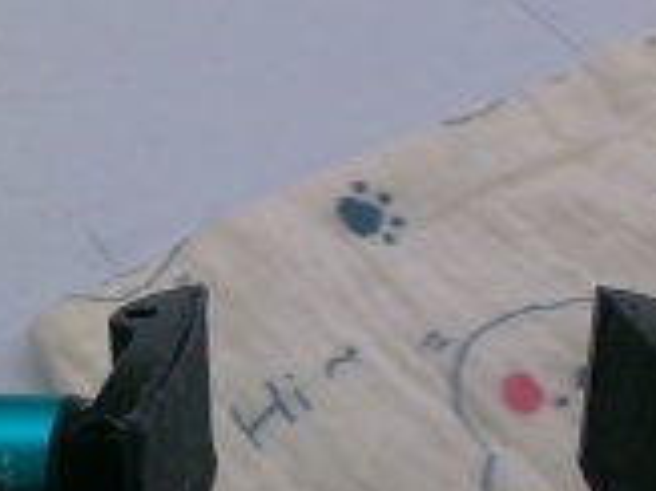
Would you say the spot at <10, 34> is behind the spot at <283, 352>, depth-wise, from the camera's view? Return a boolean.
True
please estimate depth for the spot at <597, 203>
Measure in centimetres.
20.8 cm
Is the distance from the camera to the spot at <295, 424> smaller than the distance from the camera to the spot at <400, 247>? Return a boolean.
True
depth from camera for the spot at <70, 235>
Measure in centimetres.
18.1 cm
